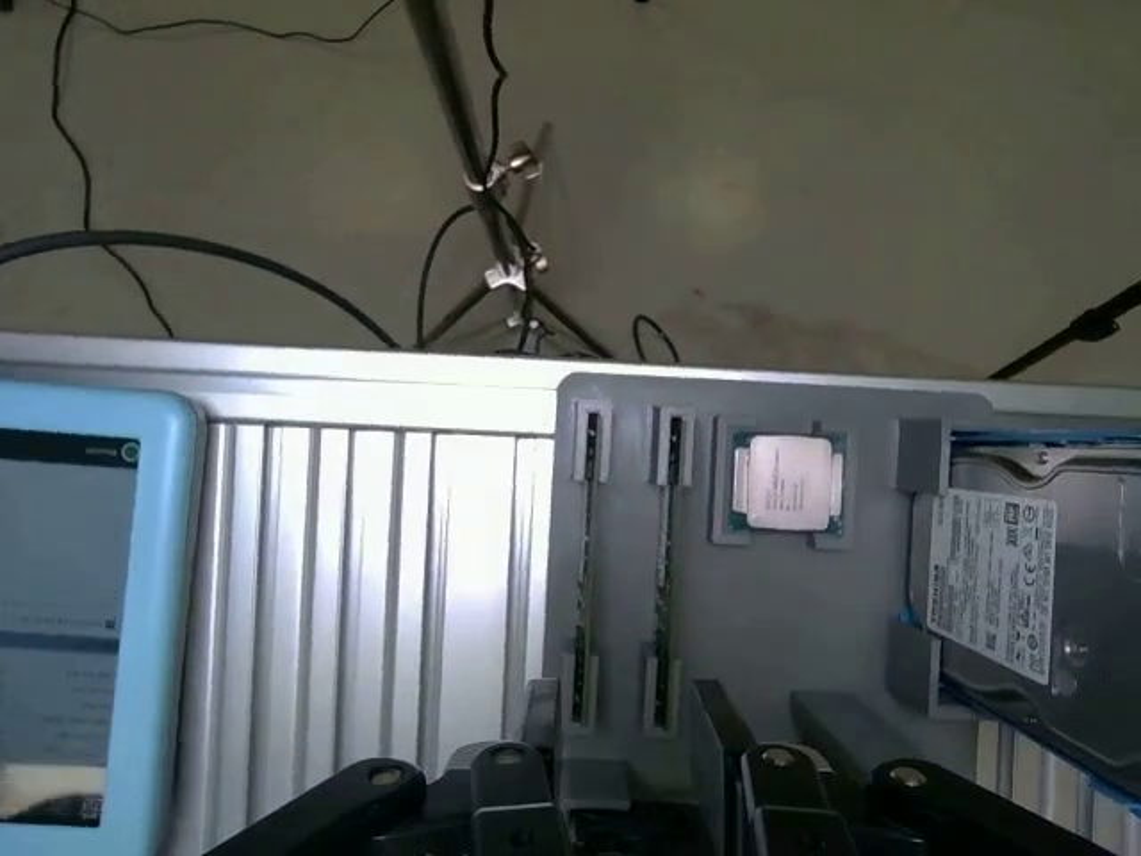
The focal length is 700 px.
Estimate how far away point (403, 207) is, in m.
1.186
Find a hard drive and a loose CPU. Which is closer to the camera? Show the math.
Hard drive: pixel (999, 569), depth ≈ 25.9 cm
Loose CPU: pixel (787, 484), depth ≈ 31.4 cm
Depths: 25.9 < 31.4
Answer: hard drive
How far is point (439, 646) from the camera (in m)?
0.331
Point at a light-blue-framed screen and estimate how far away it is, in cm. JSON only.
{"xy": [81, 605], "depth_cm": 29.6}
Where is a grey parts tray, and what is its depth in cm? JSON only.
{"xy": [787, 623], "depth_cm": 32.8}
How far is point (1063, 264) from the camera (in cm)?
121.7
